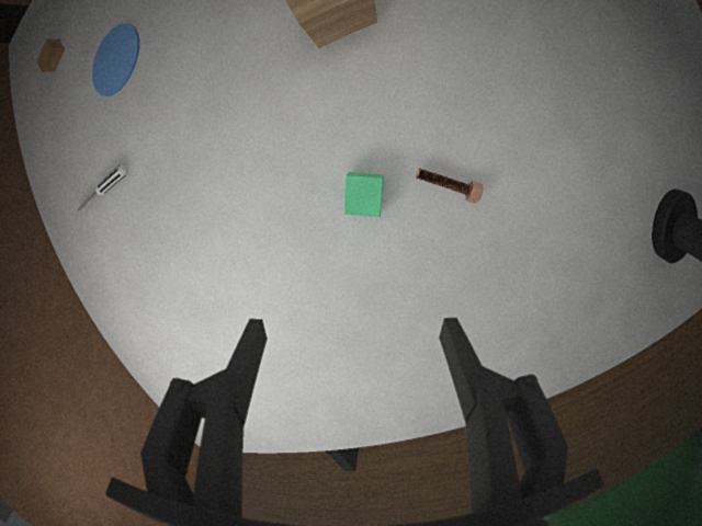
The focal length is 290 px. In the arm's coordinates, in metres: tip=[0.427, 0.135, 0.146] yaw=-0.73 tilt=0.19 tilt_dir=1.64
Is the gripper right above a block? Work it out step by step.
Block: pixel (363, 194)
Going straight down, the gripper lands at: (374, 219)
Error right in the image ≈ -0.008 m
Error up in the image ≈ 0.025 m
Image right, in the arm's axes = (cos(yaw), sin(yaw)) = (cos(-0.73), sin(-0.73)) = (0.745, -0.667)
Image up, in the arm's axes = (-sin(yaw), cos(yaw)) = (0.667, 0.745)
Move = error right * image right + error up * image up = -0.008 * (0.745, -0.667) + 0.025 * (0.667, 0.745) = (0.011, 0.024) m
Target = tip + move = (0.427, 0.135) + (0.011, 0.024) = (0.438, 0.159) m
Distance to move = sqrt(0.011^2 + 0.024^2) = 0.026 m
Lined up (within 0.02 m)? 0.026 >= 0.02, so no
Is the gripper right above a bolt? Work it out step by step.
Bolt: pixel (453, 184)
Going straight down, the gripper lands at: (374, 219)
Error right in the image ≈ 0.064 m
Error up in the image ≈ 0.036 m
Image right, in the arm's axes = (cos(yaw), sin(yaw)) = (cos(-0.73), sin(-0.73)) = (0.745, -0.667)
Image up, in the arm's axes = (-sin(yaw), cos(yaw)) = (0.667, 0.745)
Move = error right * image right + error up * image up = 0.064 * (0.745, -0.667) + 0.036 * (0.667, 0.745) = (0.072, -0.016) m
Target = tip + move = (0.427, 0.135) + (0.072, -0.016) = (0.499, 0.119) m
Distance to move = sqrt(0.072^2 + (-0.016)^2) = 0.074 m
Lined up (within 0.02 m)? 0.074 >= 0.02, so no
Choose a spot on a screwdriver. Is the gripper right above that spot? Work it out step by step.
Screwdriver: pixel (106, 183)
Going straight down, the gripper lands at: (374, 219)
Error right in the image ≈ -0.312 m
Error up in the image ≈ 0.051 m
Image right, in the arm's axes = (cos(yaw), sin(yaw)) = (cos(-0.73), sin(-0.73)) = (0.745, -0.667)
Image up, in the arm's axes = (-sin(yaw), cos(yaw)) = (0.667, 0.745)
Move = error right * image right + error up * image up = -0.312 * (0.745, -0.667) + 0.051 * (0.667, 0.745) = (-0.198, 0.246) m
Target = tip + move = (0.427, 0.135) + (-0.198, 0.246) = (0.229, 0.381) m
Distance to move = sqrt((-0.198)^2 + 0.246^2) = 0.316 m
Lined up (within 0.02 m)? 0.316 >= 0.02, so no
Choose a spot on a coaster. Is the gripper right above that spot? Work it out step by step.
Coaster: pixel (115, 59)
Going straight down, the gripper lands at: (374, 219)
Error right in the image ≈ -0.297 m
Error up in the image ≈ 0.203 m
Image right, in the arm's axes = (cos(yaw), sin(yaw)) = (cos(-0.73), sin(-0.73)) = (0.745, -0.667)
Image up, in the arm's axes = (-sin(yaw), cos(yaw)) = (0.667, 0.745)
Move = error right * image right + error up * image up = -0.297 * (0.745, -0.667) + 0.203 * (0.667, 0.745) = (-0.086, 0.349) m
Target = tip + move = (0.427, 0.135) + (-0.086, 0.349) = (0.341, 0.484) m
Distance to move = sqrt((-0.086)^2 + 0.349^2) = 0.359 m
Lined up (within 0.02 m)? 0.359 >= 0.02, so no
